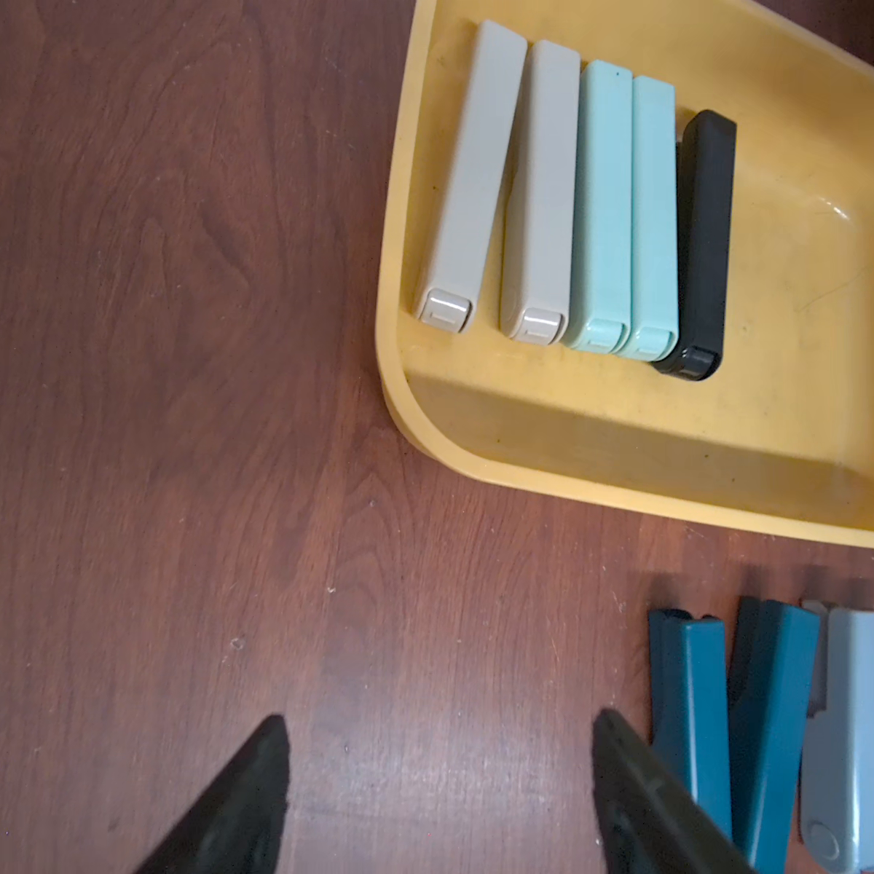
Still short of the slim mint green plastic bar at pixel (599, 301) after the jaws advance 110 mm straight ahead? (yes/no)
Yes.
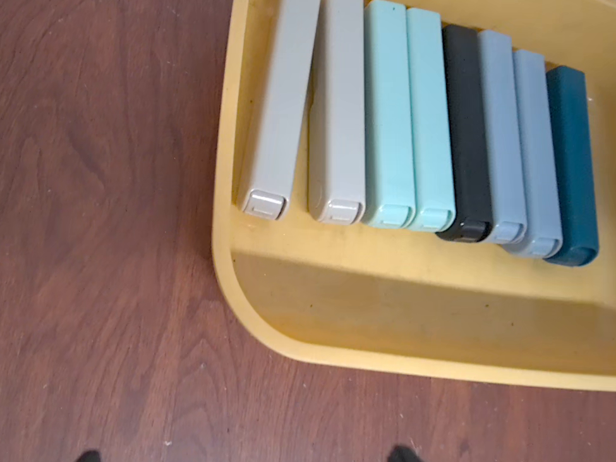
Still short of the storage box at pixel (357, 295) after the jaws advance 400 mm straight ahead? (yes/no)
No.
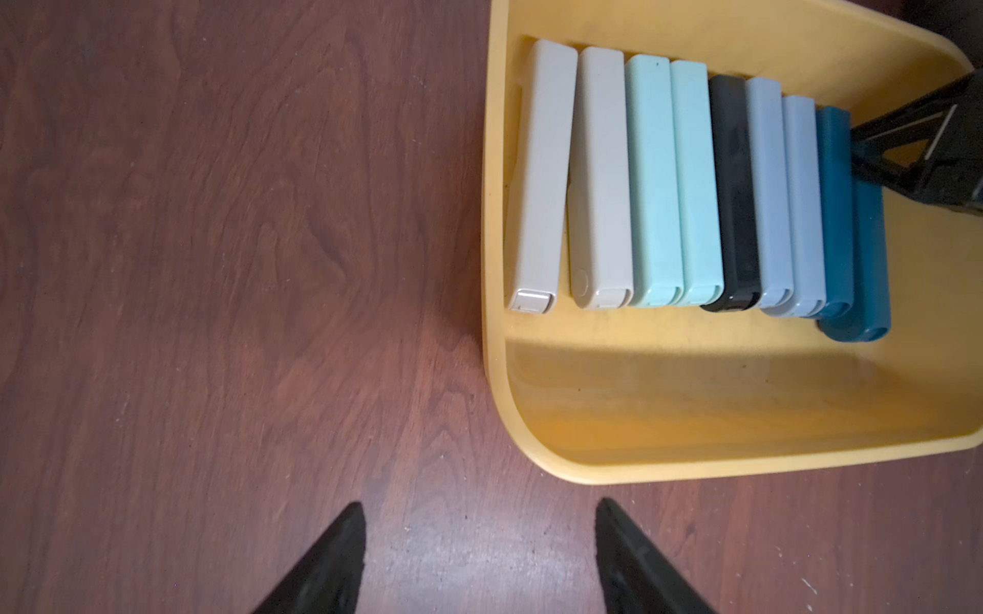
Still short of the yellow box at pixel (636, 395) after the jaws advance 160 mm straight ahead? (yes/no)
No.
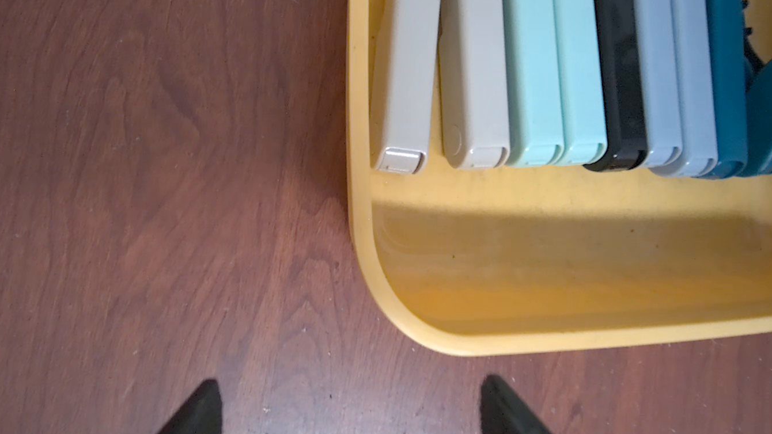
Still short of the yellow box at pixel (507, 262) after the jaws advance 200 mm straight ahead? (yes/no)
No.
